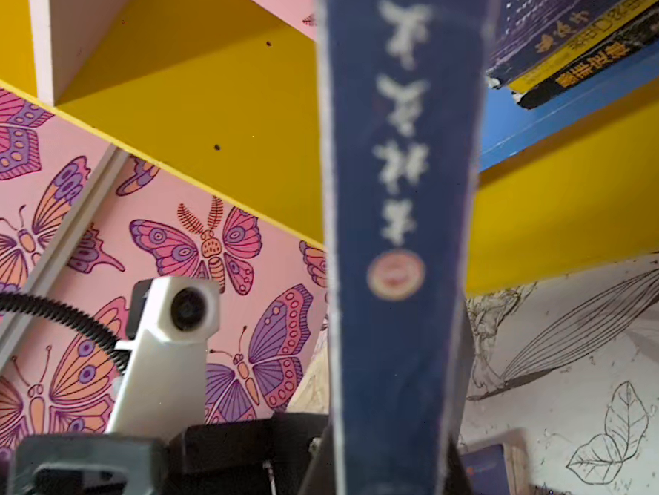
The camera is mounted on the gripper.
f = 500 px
Operator: What's the 3D distance point <642, 387> to point <592, 342>? I need it in cm.
Robot: 4.7 centimetres
Operator: Camera-to-point <267, 382> range? I need it in cm.
Robot: 85.0 centimetres
Operator: Point <65, 150> farther than point <642, 387> by? I need it in cm.
Robot: 48.7 centimetres
Operator: What's the range from the camera to point <150, 266>? I need it in cm.
Robot: 80.8 centimetres
Operator: Of point <128, 128> and point <304, 284>, which is a longer way from the camera?
Robot: point <304, 284>
Operator: Tell me the distance from the camera to point <592, 342>. I need it in cm.
Robot: 34.4 centimetres
Operator: What is the distance between point <65, 150> and point <128, 128>, measured point to point? I need it in cm.
Robot: 41.9 centimetres
